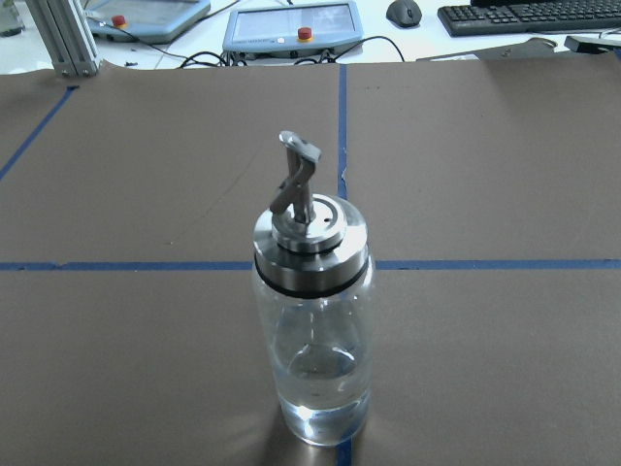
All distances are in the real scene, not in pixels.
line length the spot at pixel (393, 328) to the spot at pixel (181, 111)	422 millimeters
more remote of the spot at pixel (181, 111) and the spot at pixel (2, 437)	the spot at pixel (181, 111)
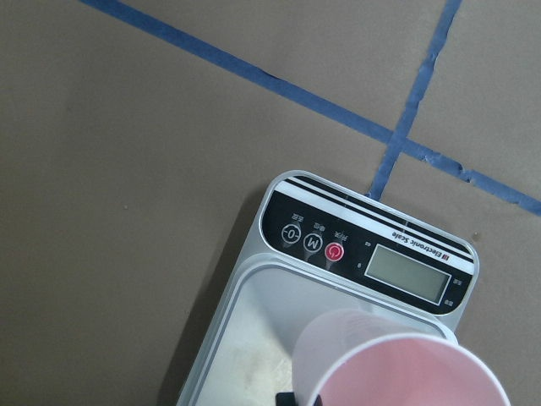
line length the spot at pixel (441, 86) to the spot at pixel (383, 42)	49 millimeters
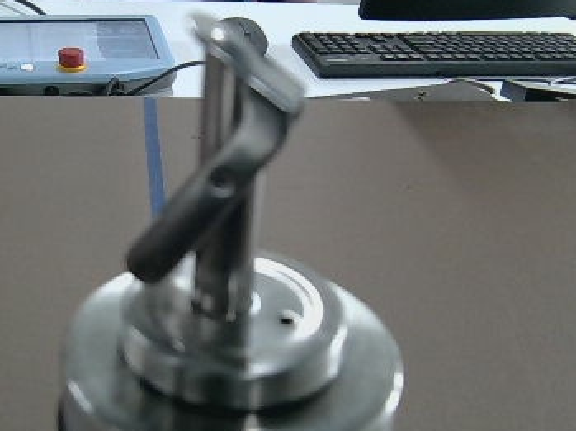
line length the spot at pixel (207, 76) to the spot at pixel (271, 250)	312 millimeters
